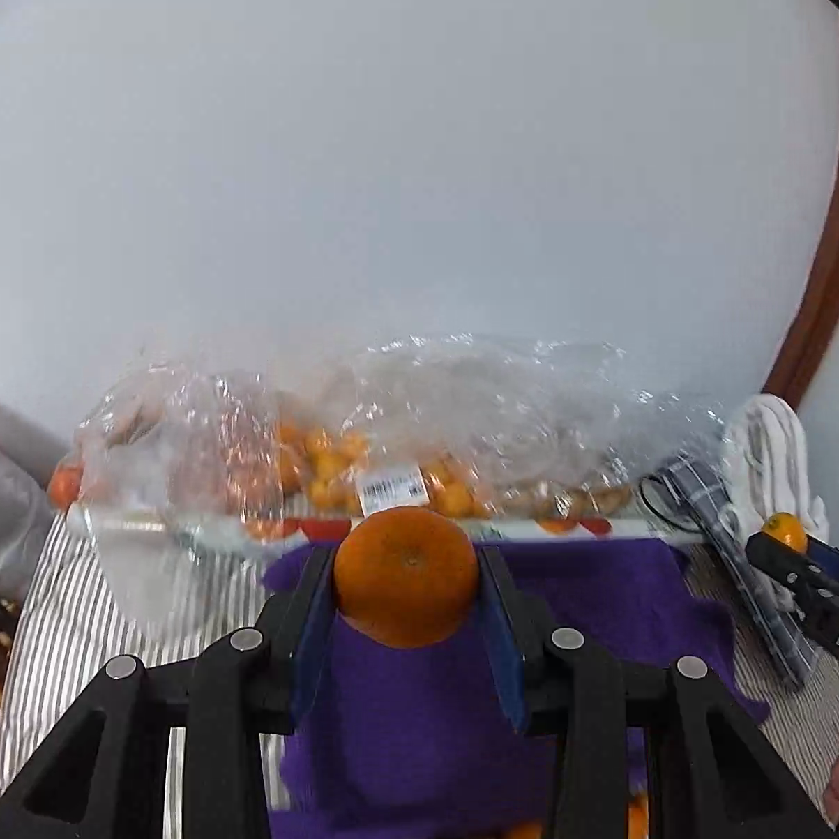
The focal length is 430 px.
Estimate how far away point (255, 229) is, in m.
0.30
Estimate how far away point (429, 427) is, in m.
0.37
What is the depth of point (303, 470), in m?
0.37
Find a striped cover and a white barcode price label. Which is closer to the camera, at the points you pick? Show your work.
Striped cover: pixel (72, 627), depth ≈ 23.1 cm
White barcode price label: pixel (398, 485), depth ≈ 36.6 cm
Comparison: 23.1 < 36.6
Closer: striped cover
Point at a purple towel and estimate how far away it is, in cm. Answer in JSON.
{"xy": [406, 750], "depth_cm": 22.4}
